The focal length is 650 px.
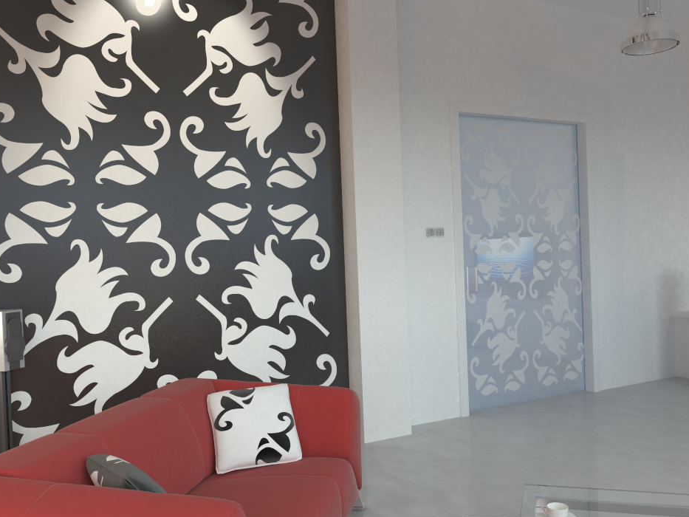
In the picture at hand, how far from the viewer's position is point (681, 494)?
2.70 meters

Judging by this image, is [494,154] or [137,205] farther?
[494,154]

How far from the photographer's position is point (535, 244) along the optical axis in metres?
5.80

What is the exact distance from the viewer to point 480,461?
4128 millimetres

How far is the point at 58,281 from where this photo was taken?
394 centimetres

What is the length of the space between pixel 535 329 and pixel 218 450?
3620 millimetres

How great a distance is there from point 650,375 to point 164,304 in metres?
4.74

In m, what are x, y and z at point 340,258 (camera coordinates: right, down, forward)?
(-0.03, 0.00, 4.80)

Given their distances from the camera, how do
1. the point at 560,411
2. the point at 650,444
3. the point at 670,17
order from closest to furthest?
the point at 650,444 → the point at 560,411 → the point at 670,17

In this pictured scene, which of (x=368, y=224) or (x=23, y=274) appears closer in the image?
(x=23, y=274)

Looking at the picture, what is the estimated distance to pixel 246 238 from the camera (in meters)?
4.48

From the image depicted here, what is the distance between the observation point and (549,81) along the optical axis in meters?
5.78

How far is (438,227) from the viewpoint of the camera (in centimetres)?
520

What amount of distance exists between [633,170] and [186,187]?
14.1 feet

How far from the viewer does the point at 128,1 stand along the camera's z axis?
4.15 m

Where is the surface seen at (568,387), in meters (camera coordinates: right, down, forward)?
(2.06, 1.18, 5.97)

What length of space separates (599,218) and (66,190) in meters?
4.54

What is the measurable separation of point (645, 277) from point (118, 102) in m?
5.00

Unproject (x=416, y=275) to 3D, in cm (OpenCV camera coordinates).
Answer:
(57, 13, 511)

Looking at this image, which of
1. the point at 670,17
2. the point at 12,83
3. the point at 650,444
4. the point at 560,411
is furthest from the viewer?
the point at 670,17

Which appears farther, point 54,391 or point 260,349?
point 260,349

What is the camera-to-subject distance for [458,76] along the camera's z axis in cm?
532

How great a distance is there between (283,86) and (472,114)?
1.70 meters
